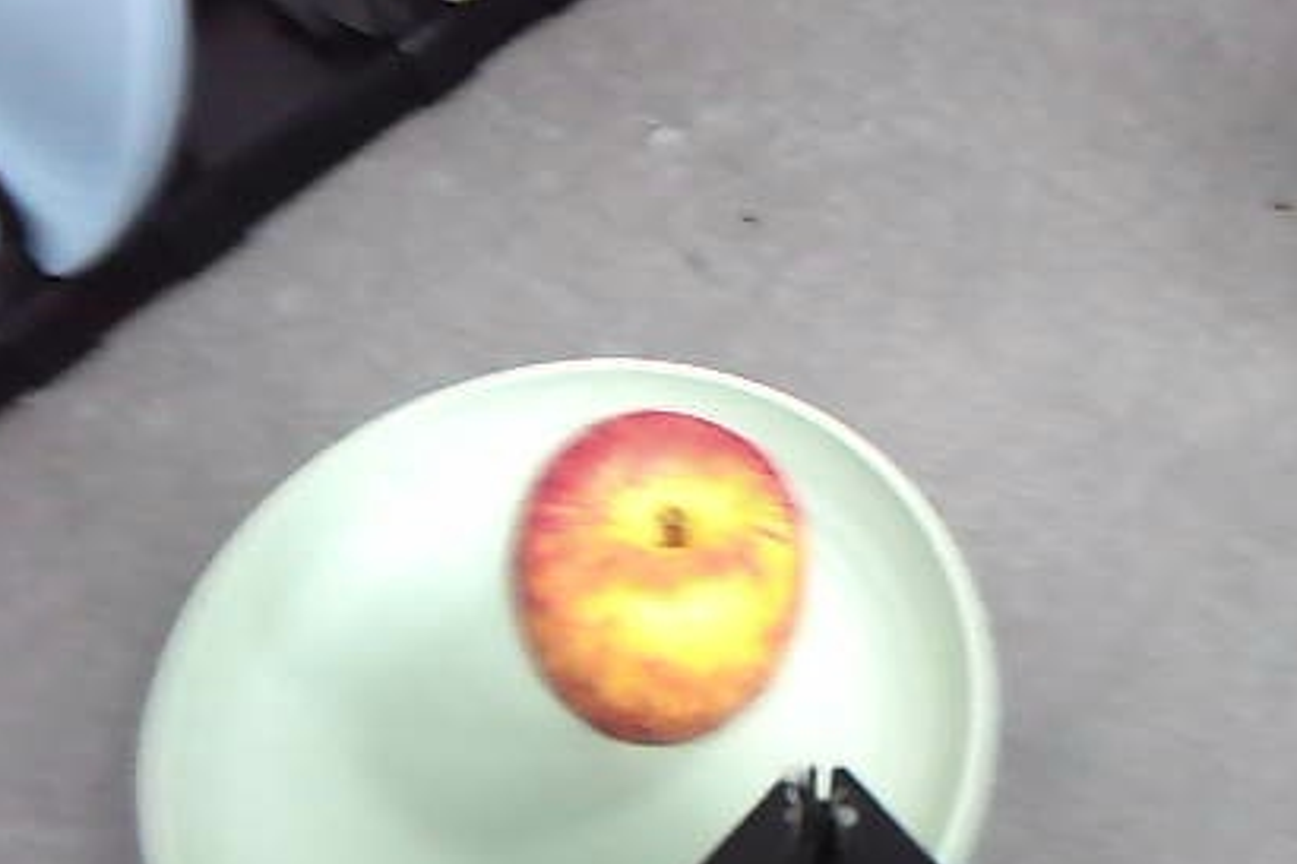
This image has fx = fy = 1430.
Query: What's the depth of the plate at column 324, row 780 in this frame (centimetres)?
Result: Maybe 35.6 centimetres.
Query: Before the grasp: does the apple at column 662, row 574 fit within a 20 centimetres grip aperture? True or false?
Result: true
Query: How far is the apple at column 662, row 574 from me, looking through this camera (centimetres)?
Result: It's roughly 31.2 centimetres from the lens.
